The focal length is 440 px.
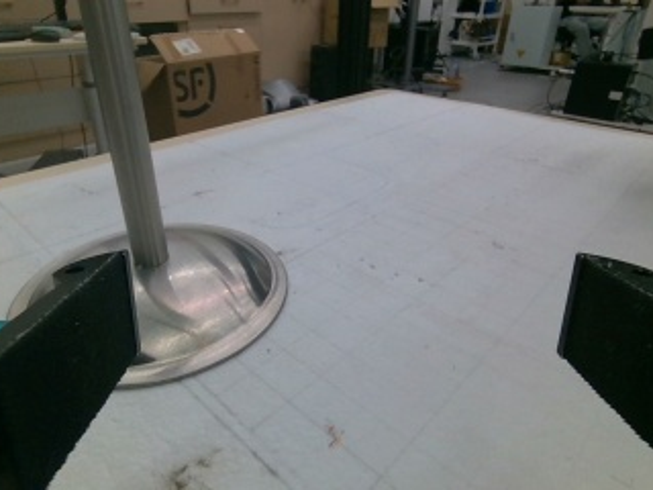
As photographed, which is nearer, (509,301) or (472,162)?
(509,301)

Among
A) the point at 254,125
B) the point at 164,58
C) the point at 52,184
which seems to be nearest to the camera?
the point at 52,184

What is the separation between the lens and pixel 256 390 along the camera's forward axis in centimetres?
18.9

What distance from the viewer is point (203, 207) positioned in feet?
1.13

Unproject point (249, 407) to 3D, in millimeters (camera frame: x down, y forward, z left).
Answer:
(67, 181, 32)

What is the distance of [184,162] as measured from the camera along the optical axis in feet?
1.43

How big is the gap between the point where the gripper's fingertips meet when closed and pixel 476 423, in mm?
107

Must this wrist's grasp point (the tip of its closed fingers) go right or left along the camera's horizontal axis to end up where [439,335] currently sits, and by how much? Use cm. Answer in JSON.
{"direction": "right", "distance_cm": 5.2}

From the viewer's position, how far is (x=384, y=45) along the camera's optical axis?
3.56 metres

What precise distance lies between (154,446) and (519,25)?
5880mm

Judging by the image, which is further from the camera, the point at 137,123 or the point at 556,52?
the point at 556,52

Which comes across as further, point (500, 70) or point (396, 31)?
point (500, 70)

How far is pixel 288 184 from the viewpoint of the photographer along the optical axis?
390 millimetres

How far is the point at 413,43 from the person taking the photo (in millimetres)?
3957

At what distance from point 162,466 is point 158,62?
1.90 metres

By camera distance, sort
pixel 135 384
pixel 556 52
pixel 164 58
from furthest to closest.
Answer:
1. pixel 556 52
2. pixel 164 58
3. pixel 135 384

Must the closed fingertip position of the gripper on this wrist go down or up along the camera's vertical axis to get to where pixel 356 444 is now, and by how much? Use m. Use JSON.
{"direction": "down", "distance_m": 0.068}

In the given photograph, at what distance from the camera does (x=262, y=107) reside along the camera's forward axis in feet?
7.34

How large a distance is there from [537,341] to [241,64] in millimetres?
2087

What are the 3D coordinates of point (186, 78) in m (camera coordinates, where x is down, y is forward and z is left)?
(-0.702, 1.836, 0.591)

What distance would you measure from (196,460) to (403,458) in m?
0.08

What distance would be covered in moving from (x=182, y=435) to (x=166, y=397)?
2.2 centimetres

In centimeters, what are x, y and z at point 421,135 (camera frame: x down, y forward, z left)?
(-13.1, 53.8, -11.3)

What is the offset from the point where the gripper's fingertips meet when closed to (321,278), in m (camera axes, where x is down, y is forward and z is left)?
(0.013, 0.151, 0.007)

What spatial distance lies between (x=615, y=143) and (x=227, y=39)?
192.6 cm

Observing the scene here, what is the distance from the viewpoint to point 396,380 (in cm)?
19.7

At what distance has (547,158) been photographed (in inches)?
18.80
